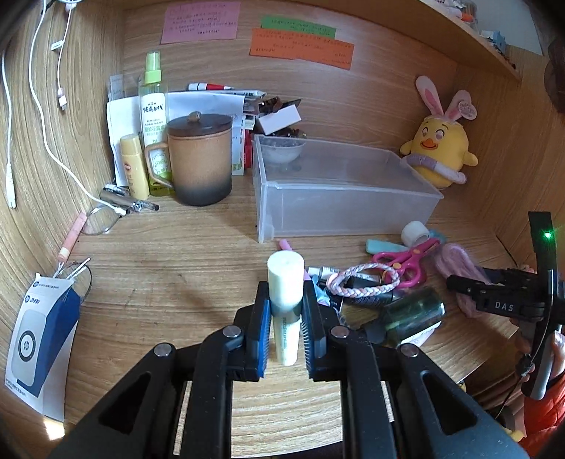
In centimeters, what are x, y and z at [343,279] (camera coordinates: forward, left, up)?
(20.6, -5.8, -4.8)

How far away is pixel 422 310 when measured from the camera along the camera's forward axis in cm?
15.2

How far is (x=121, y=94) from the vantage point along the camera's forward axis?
296 millimetres

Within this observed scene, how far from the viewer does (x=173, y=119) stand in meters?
0.274

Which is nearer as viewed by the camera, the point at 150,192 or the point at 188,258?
the point at 188,258

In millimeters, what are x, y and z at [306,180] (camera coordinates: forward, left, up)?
(387, -41, 85)

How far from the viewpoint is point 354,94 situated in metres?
0.414

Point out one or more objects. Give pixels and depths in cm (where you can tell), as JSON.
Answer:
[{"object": "clear bin", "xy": [342, 188]}, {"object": "bench", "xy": [146, 288], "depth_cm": 19.4}]

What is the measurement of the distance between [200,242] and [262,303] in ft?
0.588

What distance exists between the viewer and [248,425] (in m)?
0.115

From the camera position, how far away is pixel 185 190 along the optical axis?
282 mm

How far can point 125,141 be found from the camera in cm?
23.9

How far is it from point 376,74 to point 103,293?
23.78 inches

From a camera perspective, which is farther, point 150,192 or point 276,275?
point 150,192

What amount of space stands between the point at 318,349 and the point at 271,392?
0.356 ft

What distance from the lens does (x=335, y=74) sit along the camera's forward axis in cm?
38.1

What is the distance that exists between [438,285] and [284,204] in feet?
0.711

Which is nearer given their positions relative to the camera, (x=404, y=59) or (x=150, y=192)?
(x=150, y=192)
